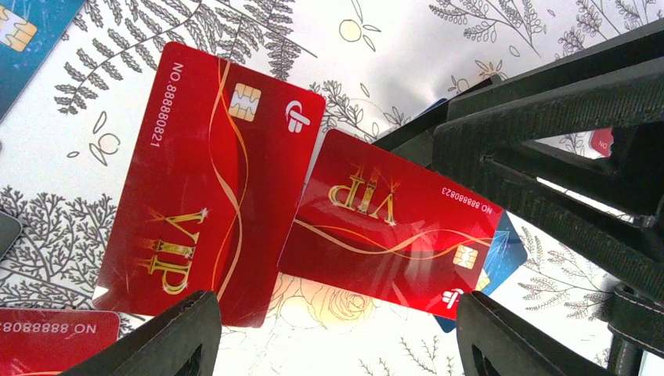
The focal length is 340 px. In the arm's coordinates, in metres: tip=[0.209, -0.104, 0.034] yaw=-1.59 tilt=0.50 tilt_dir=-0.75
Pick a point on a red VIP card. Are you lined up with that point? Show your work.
Red VIP card: at (213, 191)
Spot straight below the gripper: (312, 276)
Offset right in the picture ≈ -0.033 m
Offset up in the picture ≈ 0.032 m
Picture right, in the arm's axes = (cos(yaw), sin(yaw)) = (cos(-1.59), sin(-1.59)) = (-0.019, -1.000)
Picture up, in the arm's axes = (-sin(yaw), cos(yaw)) = (1.000, -0.019)
Move = offset right · picture right + offset up · picture up = -0.033 · (-0.019, -1.000) + 0.032 · (1.000, -0.019) = (0.033, 0.032) m
Target = tip + move = (0.209, -0.104) + (0.033, 0.032) = (0.242, -0.072) m
Length of the move = √(0.033² + 0.032²) = 0.046 m
Lined up (within 0.02 m)? 0.046 ≥ 0.02, so no
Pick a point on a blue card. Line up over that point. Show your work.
Blue card: at (35, 19)
Spot straight below the gripper: (312, 276)
Offset right in the picture ≈ -0.078 m
Offset up in the picture ≈ 0.083 m
Picture right, in the arm's axes = (cos(yaw), sin(yaw)) = (cos(-1.59), sin(-1.59)) = (-0.019, -1.000)
Picture up, in the arm's axes = (-sin(yaw), cos(yaw)) = (1.000, -0.019)
Move = offset right · picture right + offset up · picture up = -0.078 · (-0.019, -1.000) + 0.083 · (1.000, -0.019) = (0.084, 0.076) m
Target = tip + move = (0.209, -0.104) + (0.084, 0.076) = (0.293, -0.028) m
Length of the move = √(0.084² + 0.076²) = 0.113 m
Lined up before the move (within 0.02 m)? 0.113 ≥ 0.02, so no
